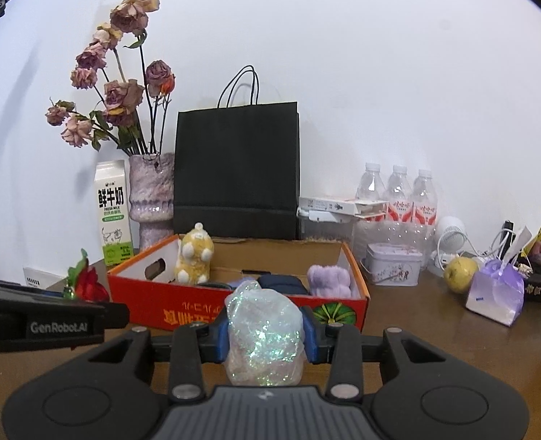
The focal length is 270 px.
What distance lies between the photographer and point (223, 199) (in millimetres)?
515

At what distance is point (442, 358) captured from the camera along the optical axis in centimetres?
6.2

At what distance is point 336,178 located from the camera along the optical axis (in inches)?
22.92

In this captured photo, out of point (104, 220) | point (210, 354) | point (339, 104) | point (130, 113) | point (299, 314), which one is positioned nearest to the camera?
point (210, 354)

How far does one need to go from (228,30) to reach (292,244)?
0.55m

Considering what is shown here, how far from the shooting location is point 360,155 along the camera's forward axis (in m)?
0.56

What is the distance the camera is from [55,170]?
0.72 meters

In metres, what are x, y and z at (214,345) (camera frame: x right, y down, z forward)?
(-0.020, 0.045, 0.088)

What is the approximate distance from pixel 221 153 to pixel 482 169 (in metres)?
0.61

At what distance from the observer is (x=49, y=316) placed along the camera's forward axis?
72mm

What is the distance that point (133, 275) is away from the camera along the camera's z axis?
355 mm

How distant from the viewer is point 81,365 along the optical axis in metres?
0.05

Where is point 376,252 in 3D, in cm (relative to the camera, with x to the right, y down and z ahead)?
(19.5, 5.6, 46.5)

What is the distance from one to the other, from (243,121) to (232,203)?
15.9 cm

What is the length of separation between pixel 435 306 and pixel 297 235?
0.28 metres

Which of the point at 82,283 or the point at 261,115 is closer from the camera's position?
the point at 82,283

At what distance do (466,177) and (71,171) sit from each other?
45.09 inches

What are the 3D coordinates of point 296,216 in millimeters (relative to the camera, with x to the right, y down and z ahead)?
(46, -7, 489)

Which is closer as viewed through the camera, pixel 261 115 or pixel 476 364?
pixel 476 364

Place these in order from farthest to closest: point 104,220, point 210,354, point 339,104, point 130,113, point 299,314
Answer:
point 339,104 → point 104,220 → point 130,113 → point 299,314 → point 210,354

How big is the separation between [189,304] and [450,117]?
662 millimetres

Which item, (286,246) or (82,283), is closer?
(82,283)

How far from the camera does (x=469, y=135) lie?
0.50 metres
